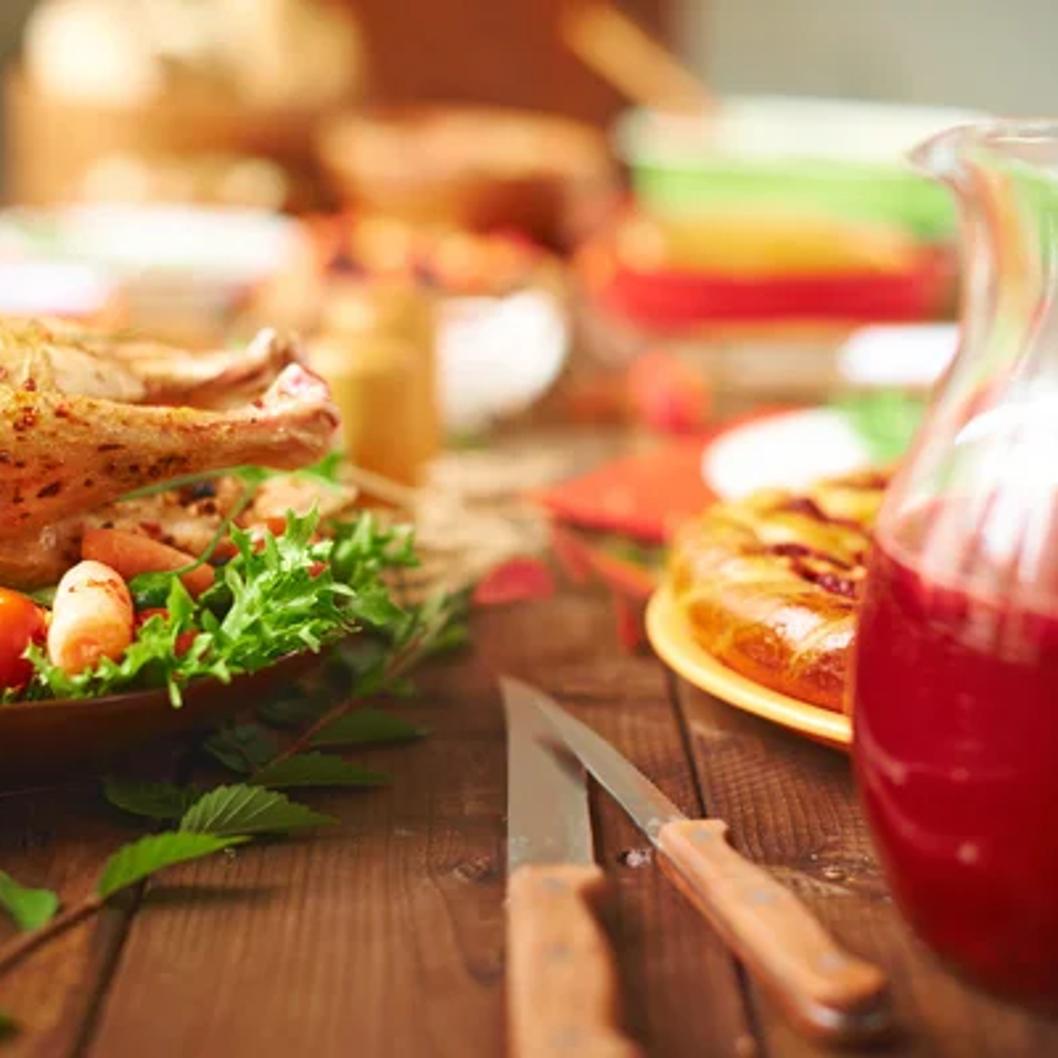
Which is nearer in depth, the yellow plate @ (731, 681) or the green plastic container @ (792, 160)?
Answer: The yellow plate
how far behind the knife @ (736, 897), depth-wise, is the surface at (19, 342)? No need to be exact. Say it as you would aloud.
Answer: Seventeen centimetres
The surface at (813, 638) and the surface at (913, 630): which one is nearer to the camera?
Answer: The surface at (913, 630)
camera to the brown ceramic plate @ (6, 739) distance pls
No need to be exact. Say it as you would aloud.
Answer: Ninety-one centimetres
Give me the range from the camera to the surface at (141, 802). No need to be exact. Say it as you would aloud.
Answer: Ninety-four centimetres
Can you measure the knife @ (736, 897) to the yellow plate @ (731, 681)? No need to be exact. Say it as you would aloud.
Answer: Nineteen centimetres
